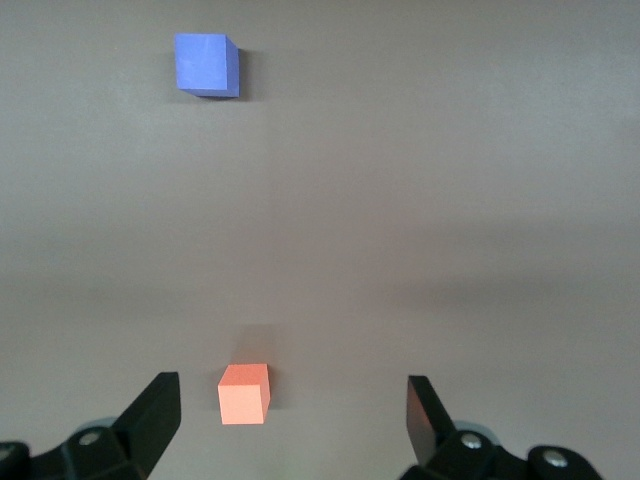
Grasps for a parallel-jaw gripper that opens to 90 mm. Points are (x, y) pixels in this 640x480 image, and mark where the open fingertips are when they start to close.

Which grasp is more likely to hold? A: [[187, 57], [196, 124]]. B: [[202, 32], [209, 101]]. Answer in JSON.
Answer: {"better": "B", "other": "finger_hits_object"}

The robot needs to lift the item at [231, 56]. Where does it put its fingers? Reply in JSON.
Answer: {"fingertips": [[203, 101], [220, 32]]}

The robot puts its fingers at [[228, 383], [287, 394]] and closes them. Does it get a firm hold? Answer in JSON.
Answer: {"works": false, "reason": "finger_hits_object"}

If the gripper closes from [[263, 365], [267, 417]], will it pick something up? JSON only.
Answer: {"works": true}

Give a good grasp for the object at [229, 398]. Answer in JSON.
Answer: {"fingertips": [[222, 373], [271, 406]]}

